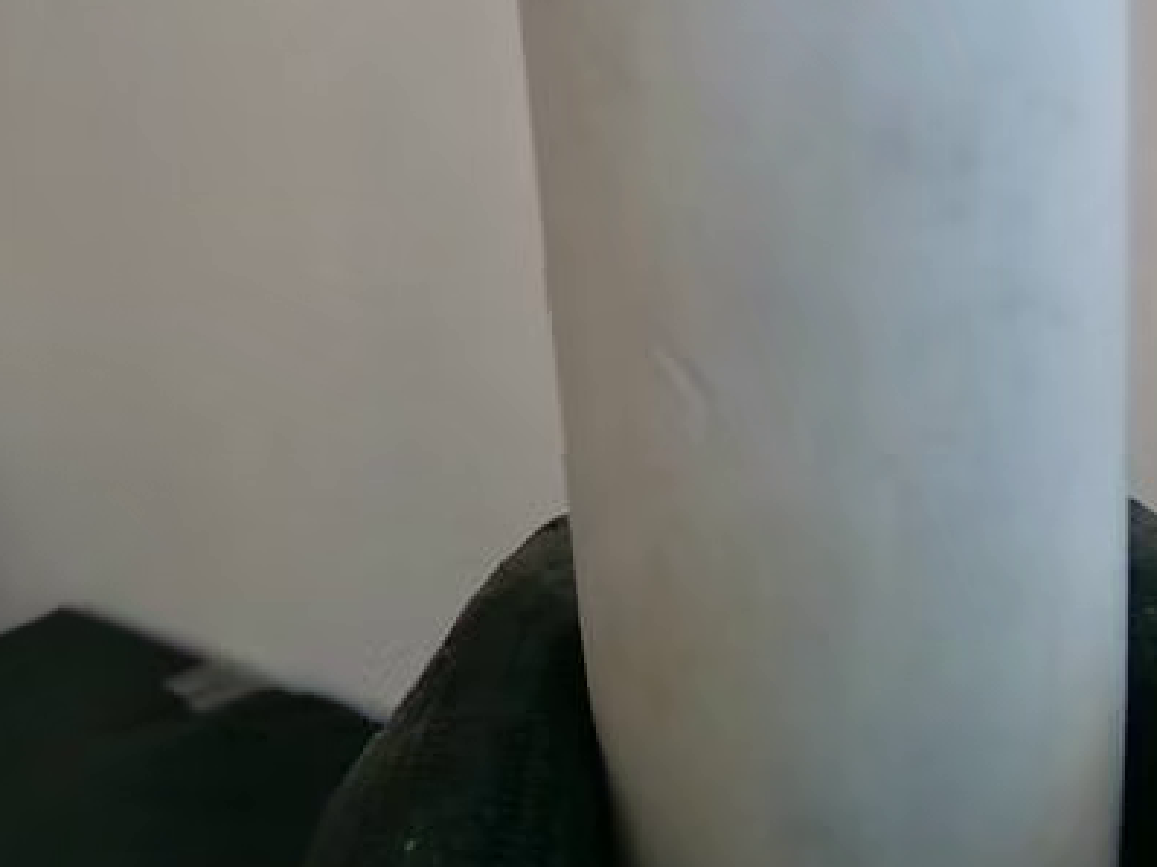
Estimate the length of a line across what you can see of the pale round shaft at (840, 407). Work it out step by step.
Actual size ≈ 3.0 cm
Endpoints: (565, 407), (1123, 407)
Size in pixels = 1123 - 565 = 558 px
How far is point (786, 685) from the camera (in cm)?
5.8
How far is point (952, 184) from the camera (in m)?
0.056
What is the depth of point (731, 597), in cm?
5.9
